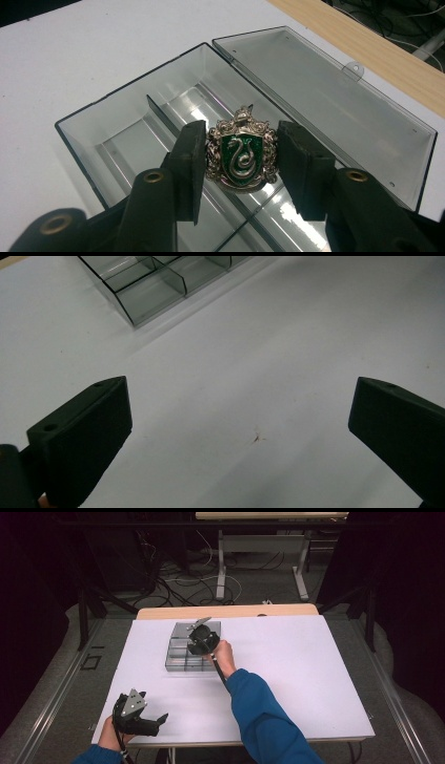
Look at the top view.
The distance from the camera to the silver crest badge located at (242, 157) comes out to 86 mm.
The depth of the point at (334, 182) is 69 mm.
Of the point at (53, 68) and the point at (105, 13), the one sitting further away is the point at (105, 13).
